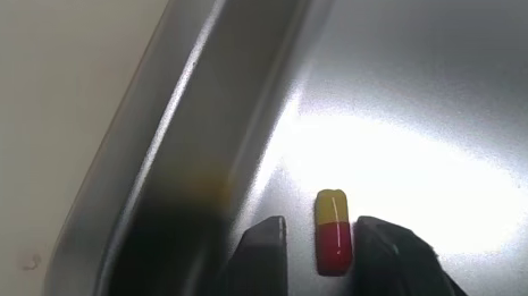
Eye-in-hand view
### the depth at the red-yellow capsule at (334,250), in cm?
Somewhere near 10.2 cm.

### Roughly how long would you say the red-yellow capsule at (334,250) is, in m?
Probably 0.020 m.

